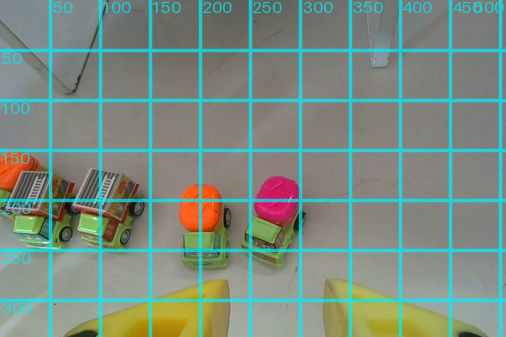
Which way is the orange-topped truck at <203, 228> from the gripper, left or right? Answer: left
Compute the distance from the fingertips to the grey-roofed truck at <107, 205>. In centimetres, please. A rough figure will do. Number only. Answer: 16
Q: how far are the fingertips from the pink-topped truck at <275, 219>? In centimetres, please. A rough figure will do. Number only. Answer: 11
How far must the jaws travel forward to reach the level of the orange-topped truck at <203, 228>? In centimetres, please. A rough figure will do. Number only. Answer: 10
